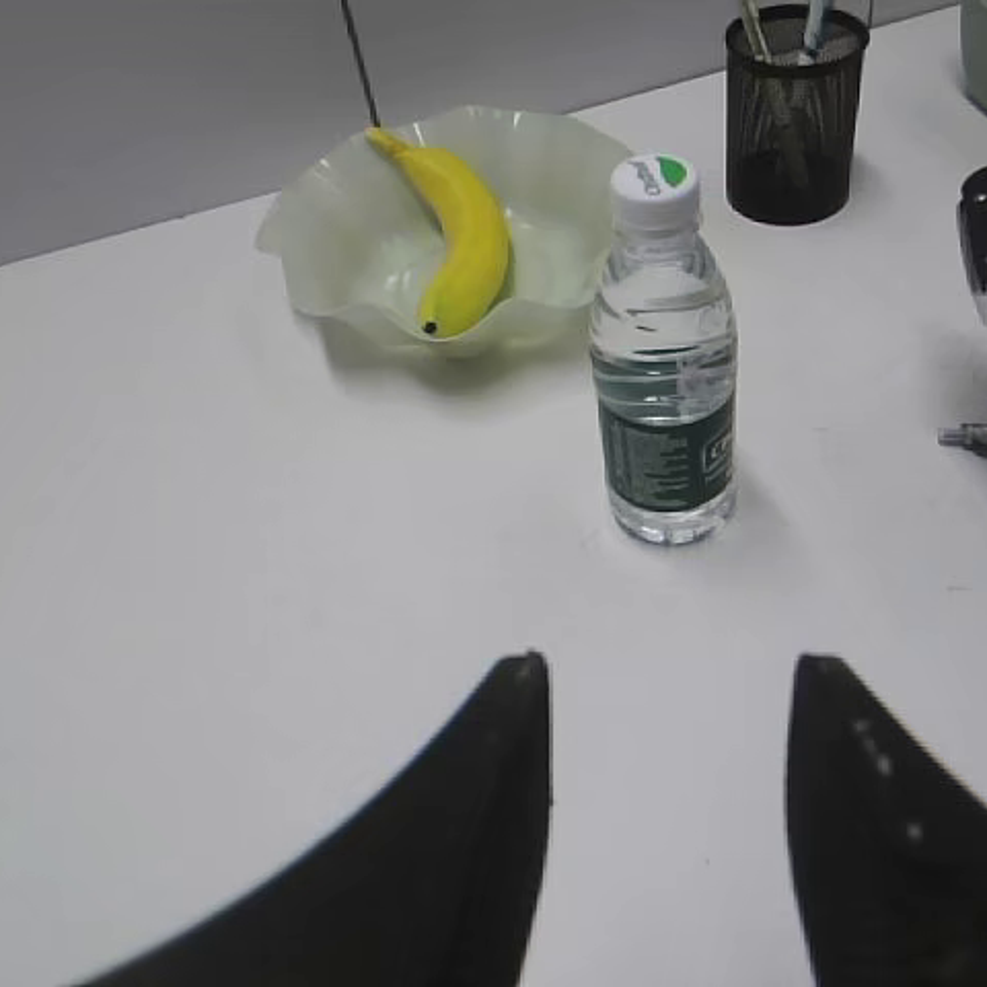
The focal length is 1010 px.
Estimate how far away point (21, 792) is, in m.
0.386
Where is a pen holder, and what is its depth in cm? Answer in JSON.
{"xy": [792, 112], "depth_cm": 57.2}
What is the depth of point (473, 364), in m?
0.545
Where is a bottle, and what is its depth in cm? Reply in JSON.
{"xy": [665, 319], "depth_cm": 36.8}
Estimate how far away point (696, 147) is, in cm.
69.0
